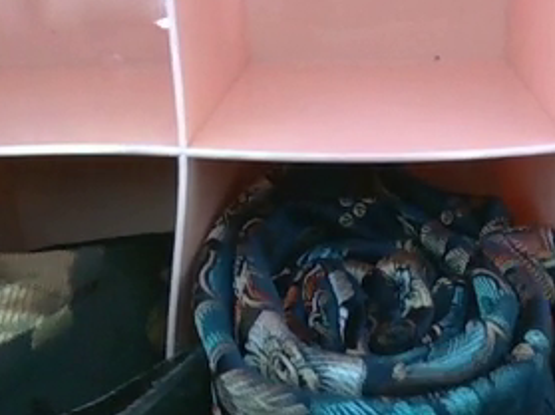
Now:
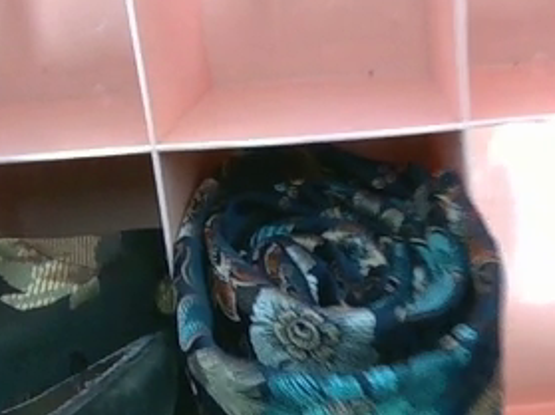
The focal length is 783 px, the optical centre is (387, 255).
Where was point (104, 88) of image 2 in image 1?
[122, 55]
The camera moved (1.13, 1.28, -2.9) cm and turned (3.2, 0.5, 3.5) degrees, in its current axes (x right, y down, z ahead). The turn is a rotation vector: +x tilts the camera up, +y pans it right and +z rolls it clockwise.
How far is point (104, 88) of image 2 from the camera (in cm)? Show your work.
In image 1: (122, 55)
Lens distortion: small
Without the rotation = (122, 55) rotated by (-3.2, -0.5, -3.5) degrees = (107, 117)
Disparity in y = 117 − 88 = 29 px
Pixels from centre = 117 − 255 = -138 px
Depth = (focal length × move down − pixels from centre × move ahead) ÷ disparity = (783 × 1.28 − (-138) × (-2.9)) ÷ 29 = (1002.24 − 400.2) ÷ 29 = 602.04 ÷ 29 = 20.8 cm
